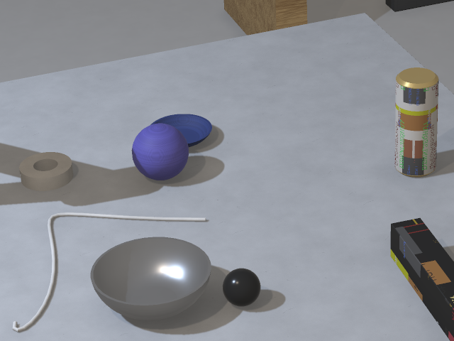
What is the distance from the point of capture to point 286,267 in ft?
5.46

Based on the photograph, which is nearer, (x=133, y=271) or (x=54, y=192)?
(x=133, y=271)

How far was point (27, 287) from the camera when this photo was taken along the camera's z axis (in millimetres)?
1654

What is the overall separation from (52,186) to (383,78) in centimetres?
53.1

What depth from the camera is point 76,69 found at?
2146mm

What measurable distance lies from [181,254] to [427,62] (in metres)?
2.10

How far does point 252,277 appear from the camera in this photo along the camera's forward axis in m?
1.58

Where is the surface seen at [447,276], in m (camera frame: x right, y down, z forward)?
(0.240, 0.115, 1.550)

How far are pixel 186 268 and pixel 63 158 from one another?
31.6 cm

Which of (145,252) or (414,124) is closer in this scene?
(145,252)

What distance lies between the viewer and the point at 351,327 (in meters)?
1.56

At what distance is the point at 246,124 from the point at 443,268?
0.49 metres

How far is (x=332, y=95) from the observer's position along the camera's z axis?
80.01 inches

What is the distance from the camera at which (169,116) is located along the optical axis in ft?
6.44

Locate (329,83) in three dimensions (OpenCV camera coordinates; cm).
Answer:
(14.9, -12.6, 206.6)

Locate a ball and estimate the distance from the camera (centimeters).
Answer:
(241,287), 157.4 centimeters

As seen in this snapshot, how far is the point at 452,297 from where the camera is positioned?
151.7cm

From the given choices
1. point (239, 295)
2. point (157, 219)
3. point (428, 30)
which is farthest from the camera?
point (428, 30)
